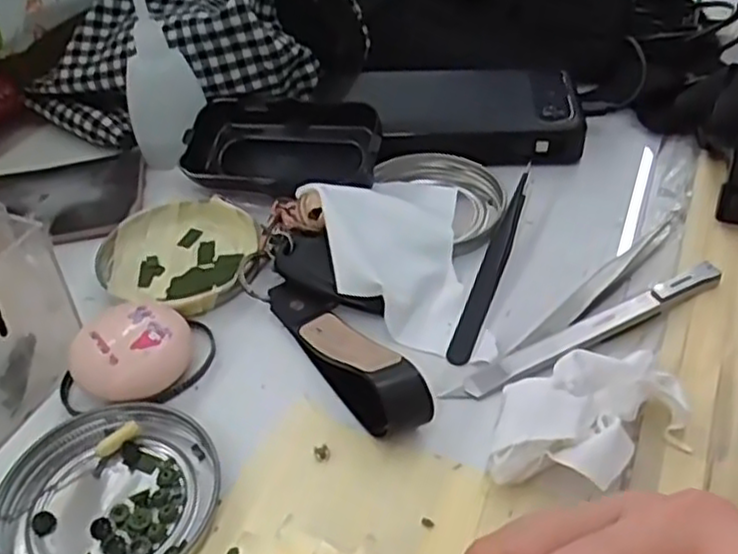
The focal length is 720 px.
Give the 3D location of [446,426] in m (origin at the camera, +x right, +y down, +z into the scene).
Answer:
(0.030, 0.059, 0.284)

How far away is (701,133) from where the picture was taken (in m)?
0.403

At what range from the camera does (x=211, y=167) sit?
415mm

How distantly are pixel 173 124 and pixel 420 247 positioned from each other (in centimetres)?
16.2

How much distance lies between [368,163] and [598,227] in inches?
4.85

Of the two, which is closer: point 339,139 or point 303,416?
point 303,416

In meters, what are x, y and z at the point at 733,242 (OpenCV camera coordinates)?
(0.174, -0.017, 0.346)

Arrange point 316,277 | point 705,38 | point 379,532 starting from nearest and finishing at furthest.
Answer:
point 379,532
point 316,277
point 705,38

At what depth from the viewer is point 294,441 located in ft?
0.927

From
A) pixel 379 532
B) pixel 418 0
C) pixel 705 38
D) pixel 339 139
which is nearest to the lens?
pixel 379 532

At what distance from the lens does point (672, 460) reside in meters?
0.266

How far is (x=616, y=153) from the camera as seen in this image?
0.423m

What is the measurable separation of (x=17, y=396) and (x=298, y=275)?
0.418ft

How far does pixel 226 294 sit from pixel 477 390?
125 mm

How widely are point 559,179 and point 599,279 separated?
9.8 centimetres

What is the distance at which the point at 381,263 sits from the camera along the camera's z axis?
0.331m

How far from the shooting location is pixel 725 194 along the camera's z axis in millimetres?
349

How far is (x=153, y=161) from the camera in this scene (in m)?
0.423

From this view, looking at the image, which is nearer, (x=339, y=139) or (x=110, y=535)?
(x=110, y=535)

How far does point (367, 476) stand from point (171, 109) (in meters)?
0.240

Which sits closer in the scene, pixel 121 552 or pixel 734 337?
pixel 121 552

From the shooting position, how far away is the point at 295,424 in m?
0.289

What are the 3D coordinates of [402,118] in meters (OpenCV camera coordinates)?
(0.019, -0.089, 0.406)
